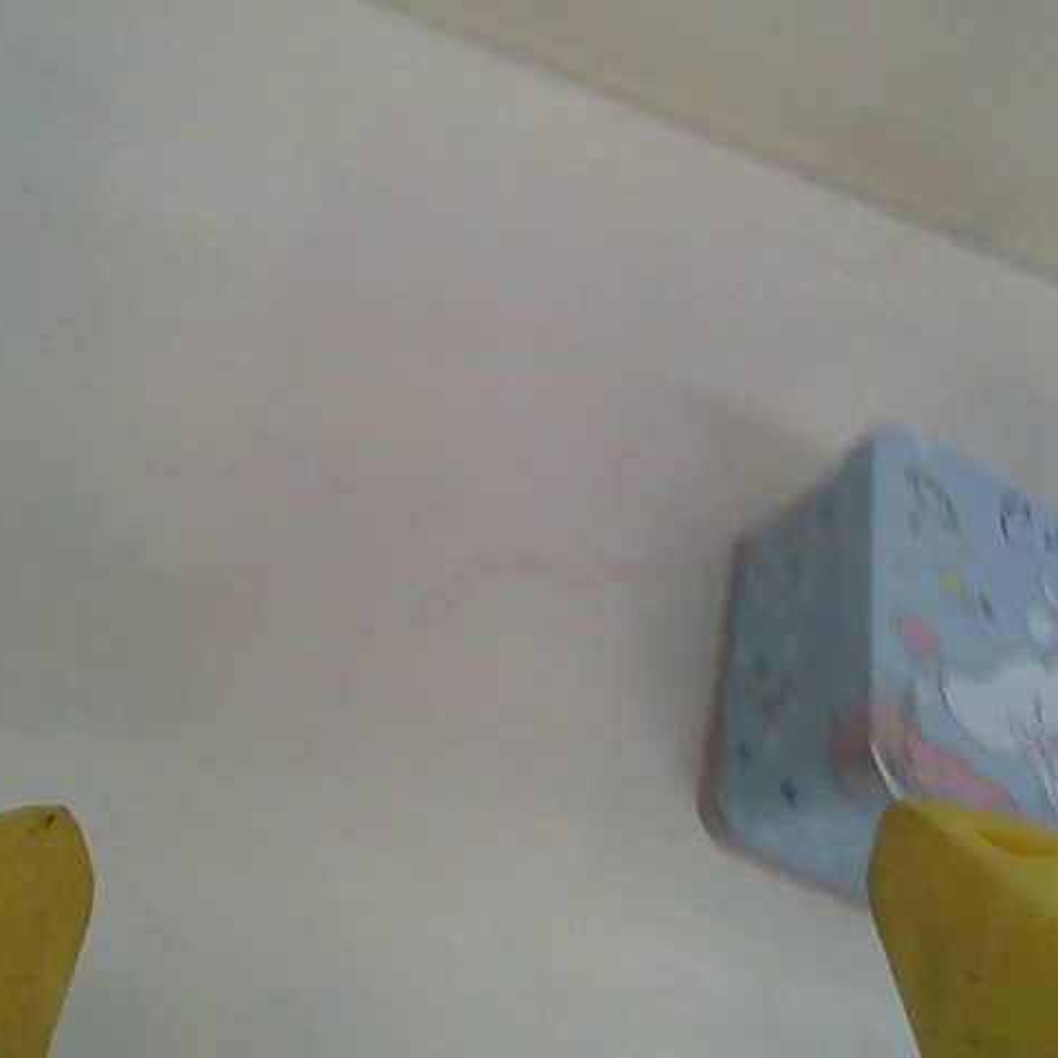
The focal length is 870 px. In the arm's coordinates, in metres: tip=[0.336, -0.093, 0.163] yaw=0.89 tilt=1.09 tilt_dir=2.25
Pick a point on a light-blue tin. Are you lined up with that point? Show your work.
Light-blue tin: pixel (937, 662)
Going straight down, the gripper lands at: (263, 978)
Error right in the image ≈ 0.158 m
Error up in the image ≈ 0.074 m
Image right, in the arm's axes = (cos(yaw), sin(yaw)) = (cos(0.89), sin(0.89)) = (0.629, 0.777)
Image up, in the arm's axes = (-sin(yaw), cos(yaw)) = (-0.777, 0.629)
Move = error right · image right + error up · image up = 0.158 · (0.629, 0.777) + 0.074 · (-0.777, 0.629) = (0.042, 0.169) m
New position = tip + move = (0.336, -0.093) + (0.042, 0.169) = (0.378, 0.076) m
Distance to move = √(0.042² + 0.169²) = 0.174 m
Lined up (within 0.02 m)? 0.174 ≥ 0.02, so no
